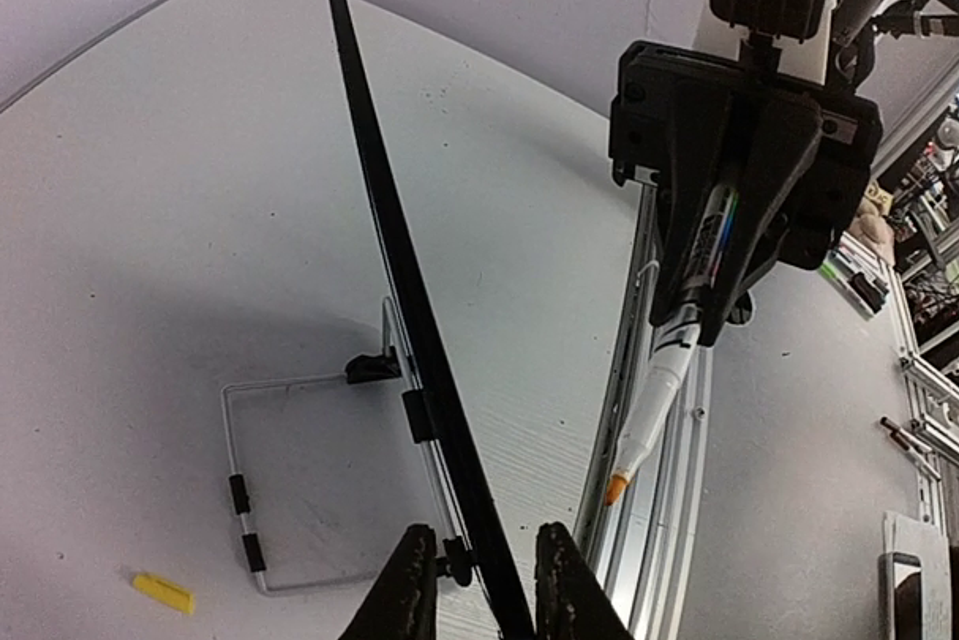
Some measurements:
What's the depth of the small yellow marker cap at (152, 585) in this frame? Answer in a sentence.
In camera coordinates, the small yellow marker cap at (152, 585) has a depth of 10.2 inches.
Which direction, up or down in its own view, must the hand go to point right at the small yellow marker cap at (152, 585)? Answer in a sentence.
Per the wrist feed, pointing the jaws at the small yellow marker cap at (152, 585) needs a move down.
Looking at this frame, should the TCP go left to align with the small yellow marker cap at (152, 585)? Return a boolean.
true
